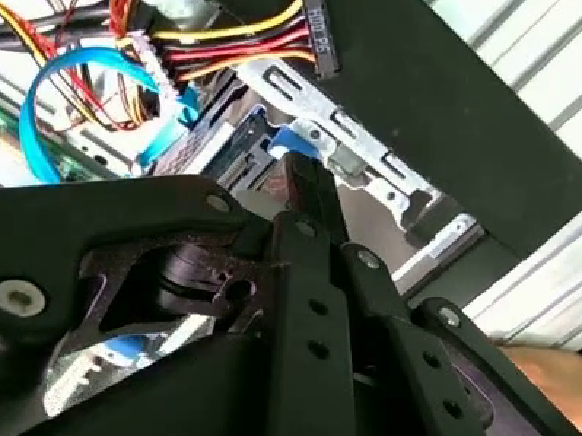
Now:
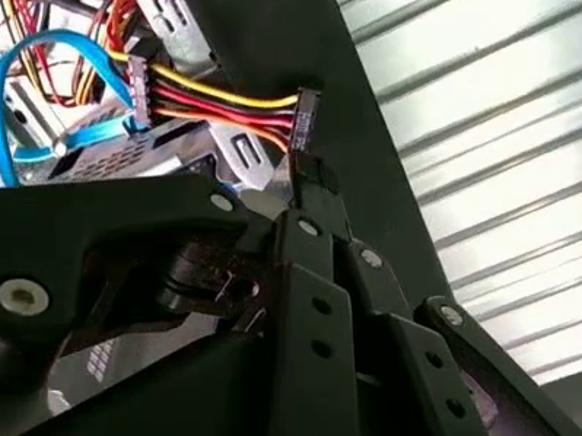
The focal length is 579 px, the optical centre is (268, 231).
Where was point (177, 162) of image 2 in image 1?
[230, 129]
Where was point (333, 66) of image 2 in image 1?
out of view
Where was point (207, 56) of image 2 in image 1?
[204, 2]
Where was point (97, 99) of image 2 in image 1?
[155, 113]
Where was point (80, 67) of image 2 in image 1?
[123, 88]
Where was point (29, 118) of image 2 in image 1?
[108, 158]
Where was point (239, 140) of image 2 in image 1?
[272, 74]
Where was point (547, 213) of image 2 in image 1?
out of view
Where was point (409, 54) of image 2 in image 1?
out of view
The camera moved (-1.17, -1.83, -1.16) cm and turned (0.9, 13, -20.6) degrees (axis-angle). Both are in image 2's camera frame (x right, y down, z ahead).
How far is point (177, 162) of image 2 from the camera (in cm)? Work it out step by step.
In image 1: (230, 129)
Lens distortion: small
With the camera's turn undone = (230, 129) rotated by (-0.9, -13, 20.6) degrees = (136, 104)
Parallax in y = 104 - 162 = -58 px
Pixels from centre = 104 - 231 = -127 px
Depth = (focal length * move down - pixels from centre * move ahead) / parallax = (579 * (-1.83) - (-127) * (-1.16)) / (-58) = (-1059.57 - 147.32) / (-58) = -1206.89 / (-58) = 20.8 cm
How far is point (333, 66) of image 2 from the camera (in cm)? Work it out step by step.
In image 1: out of view, so can't triangulate
Depth: about 16.2 cm
